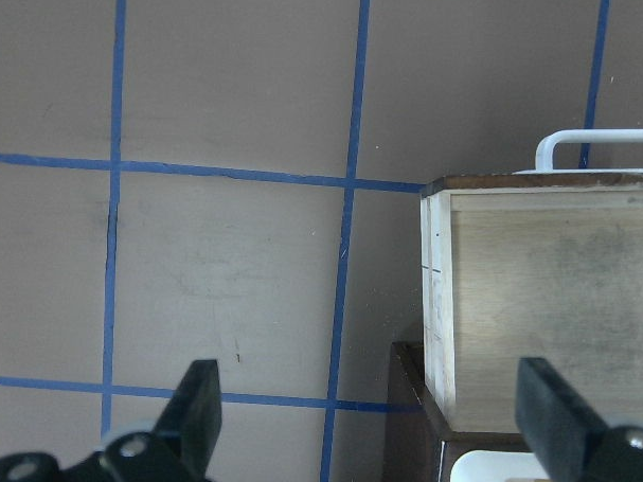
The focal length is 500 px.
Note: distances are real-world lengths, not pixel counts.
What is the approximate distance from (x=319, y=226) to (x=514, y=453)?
28.1 cm

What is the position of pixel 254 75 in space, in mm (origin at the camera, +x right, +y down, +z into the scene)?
(-66, -165, 496)

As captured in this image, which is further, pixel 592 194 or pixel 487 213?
pixel 487 213

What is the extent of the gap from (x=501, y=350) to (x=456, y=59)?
11.32 inches

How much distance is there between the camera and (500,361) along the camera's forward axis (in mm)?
393

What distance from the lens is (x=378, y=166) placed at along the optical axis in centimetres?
50.4

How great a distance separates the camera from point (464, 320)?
0.393 m

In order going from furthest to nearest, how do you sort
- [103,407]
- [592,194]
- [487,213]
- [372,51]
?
[103,407], [372,51], [487,213], [592,194]

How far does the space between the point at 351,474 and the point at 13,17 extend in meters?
0.580

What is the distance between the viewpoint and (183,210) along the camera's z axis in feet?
1.668

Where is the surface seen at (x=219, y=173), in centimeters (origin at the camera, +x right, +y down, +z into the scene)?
(-10.3, -6.9, 50.5)

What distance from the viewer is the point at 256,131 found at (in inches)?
19.72

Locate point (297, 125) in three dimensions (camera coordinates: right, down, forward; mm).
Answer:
(-24, -116, 500)

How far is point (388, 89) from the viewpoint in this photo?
19.56 inches

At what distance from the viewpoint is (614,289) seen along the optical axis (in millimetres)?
395

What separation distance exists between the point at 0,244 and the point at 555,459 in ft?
1.815

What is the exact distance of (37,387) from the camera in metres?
0.526

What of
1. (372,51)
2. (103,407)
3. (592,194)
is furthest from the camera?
(103,407)

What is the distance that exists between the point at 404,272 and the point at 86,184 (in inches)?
13.23

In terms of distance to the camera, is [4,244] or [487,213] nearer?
[487,213]

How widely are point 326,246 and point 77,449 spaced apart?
1.130 ft

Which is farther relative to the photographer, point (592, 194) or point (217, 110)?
point (217, 110)

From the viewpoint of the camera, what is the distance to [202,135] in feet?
1.644
